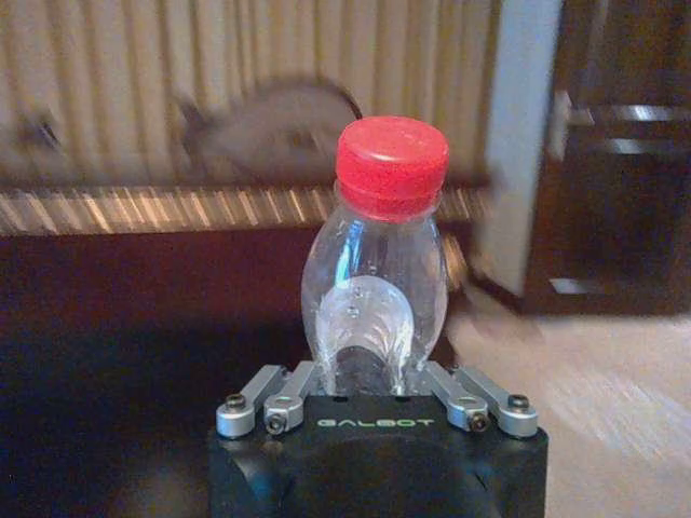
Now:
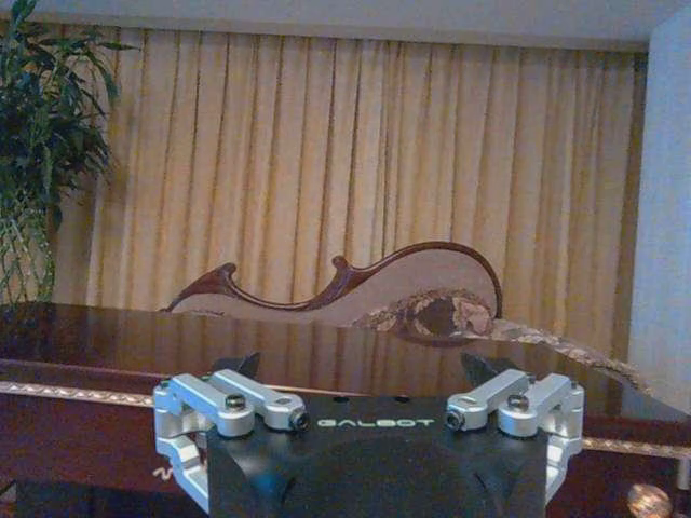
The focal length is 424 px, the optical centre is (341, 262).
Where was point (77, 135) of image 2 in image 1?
out of view
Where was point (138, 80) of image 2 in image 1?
out of view
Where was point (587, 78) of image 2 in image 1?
out of view
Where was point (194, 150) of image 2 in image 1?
out of view
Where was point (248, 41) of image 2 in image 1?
out of view
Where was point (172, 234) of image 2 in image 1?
out of view
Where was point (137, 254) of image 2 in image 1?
out of view
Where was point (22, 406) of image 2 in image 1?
out of view
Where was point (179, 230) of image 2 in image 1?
out of view
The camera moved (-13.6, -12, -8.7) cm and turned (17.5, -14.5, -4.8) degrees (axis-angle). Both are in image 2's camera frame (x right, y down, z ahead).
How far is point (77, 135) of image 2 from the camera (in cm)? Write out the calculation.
Same point in image 1: out of view, so can't triangulate
Estimated depth ≈ 206.1 cm
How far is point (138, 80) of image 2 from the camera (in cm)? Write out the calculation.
Same point in image 1: out of view, so can't triangulate
Estimated depth ≈ 270.4 cm
